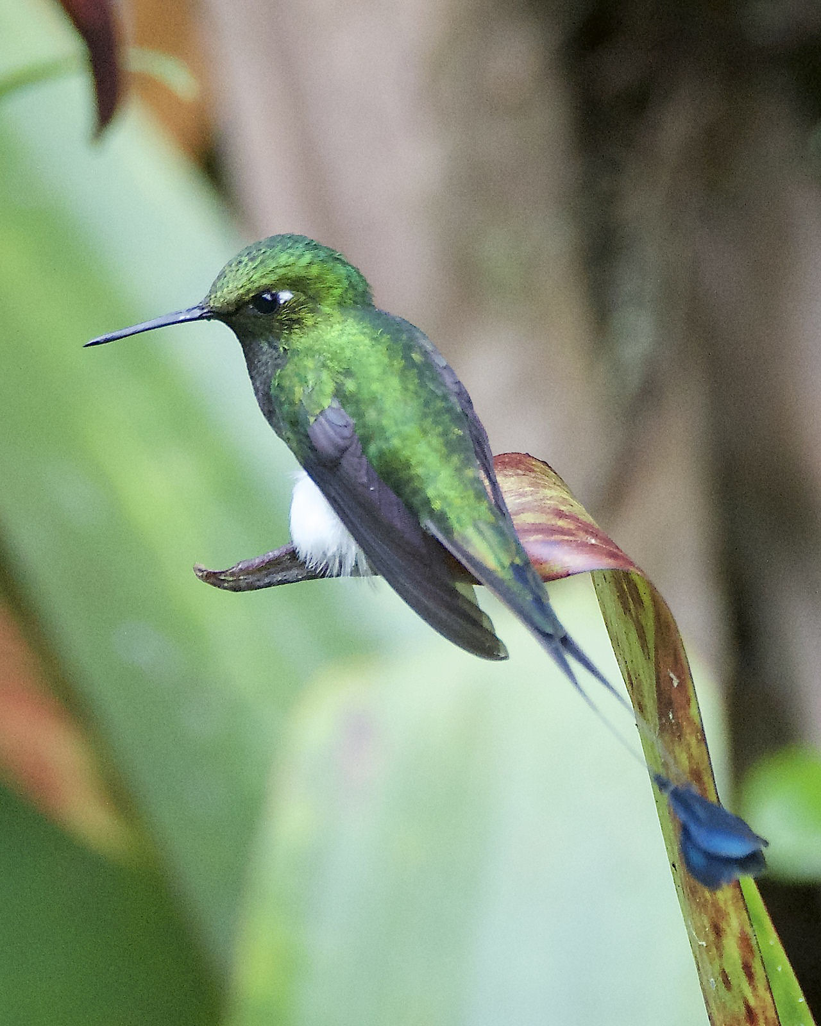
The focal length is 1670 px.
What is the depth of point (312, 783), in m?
0.246
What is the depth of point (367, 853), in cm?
24.3
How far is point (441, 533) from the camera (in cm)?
18.4
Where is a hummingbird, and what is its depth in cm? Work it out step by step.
Pixel: (405, 476)
Opposite edges: (230, 261), (728, 882)
Span in the image = √((728 - 230)² + (882 - 261)²) = 796 px
Physical span ≈ 9.2 cm
Depth = focal length · physical span / span in the image = 1670 · 9.2 / 796 = 19.3 cm
